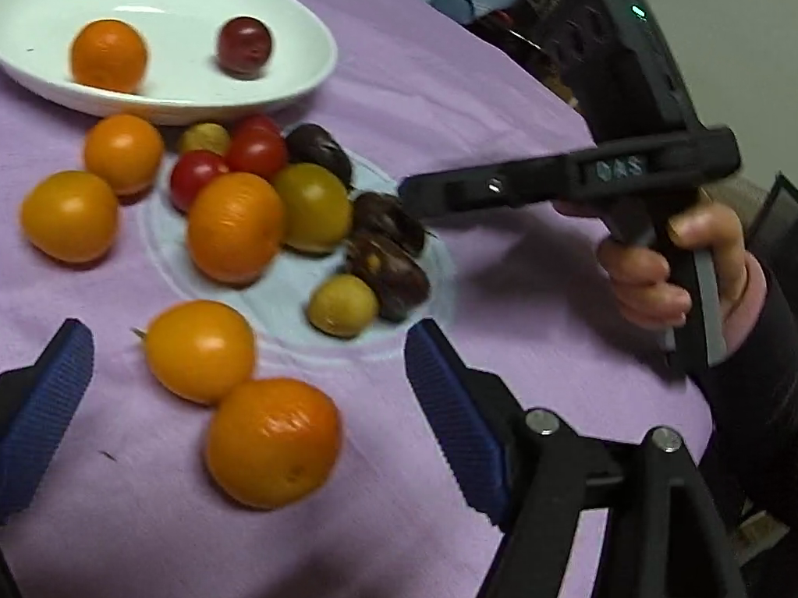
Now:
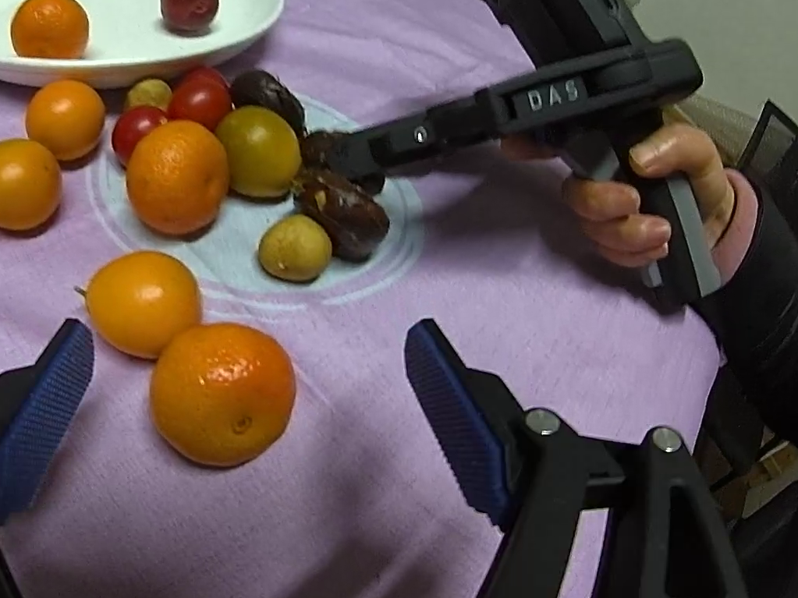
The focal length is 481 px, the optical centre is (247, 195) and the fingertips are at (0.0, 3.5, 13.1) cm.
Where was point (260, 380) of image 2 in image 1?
[316, 434]
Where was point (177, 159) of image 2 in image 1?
[242, 212]
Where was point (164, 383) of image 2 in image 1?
[225, 431]
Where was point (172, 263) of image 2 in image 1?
[232, 314]
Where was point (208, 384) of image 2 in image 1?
[271, 437]
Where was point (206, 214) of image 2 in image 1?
[261, 266]
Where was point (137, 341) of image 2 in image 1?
[195, 388]
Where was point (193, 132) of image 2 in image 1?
[256, 187]
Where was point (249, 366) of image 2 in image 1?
[309, 421]
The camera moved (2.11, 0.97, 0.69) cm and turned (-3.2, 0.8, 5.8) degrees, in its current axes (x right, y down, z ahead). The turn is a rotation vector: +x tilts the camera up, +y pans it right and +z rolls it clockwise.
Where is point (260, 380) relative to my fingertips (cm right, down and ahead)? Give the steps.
Same point in image 1: (316, 434)
Lens distortion: too large to triangulate
Depth by eye ≈ 12.4 cm
Right of the camera ≈ 0.4 cm
Down from the camera ≈ 5.1 cm
Offset = (right, down, depth) - fingertips = (0.4, 5.1, 12.4) - (0.0, 3.5, 13.1) = (0.4, 1.6, -0.7) cm
Would closing now pinch that exact spot? maybe
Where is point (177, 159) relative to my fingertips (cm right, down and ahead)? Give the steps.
Same point in image 1: (242, 212)
Lens distortion: small
With the camera's turn undone = (242, 212) rotated by (3.2, -0.8, -5.8) degrees = (236, 186)
Shift in x = 236 - 177 = 59 px
Pixels from centre = 236 - 247 = -11 px
Depth = (focal length * move right - pixels from centre * move ahead) / shift = (481 * 2.11 - (-11) * 0.69) / 59 = (1014.91 - (-7.59)) / 59 = 1022.5 / 59 = 17.3 cm
Right of the camera = (x - centre x) * depth / focal length = (177 - 247) * 17.3 / 481 = -2.5 cm
Down from the camera = (y - centre y) * depth / focal length = (159 - 195) * 17.3 / 481 = -1.3 cm
Offset = (right, down, depth) - fingertips = (-2.5, -1.3, 17.3) - (0.0, 3.5, 13.1) = (-2.5, -4.8, 4.2) cm
Would closing now pinch that exact spot? no
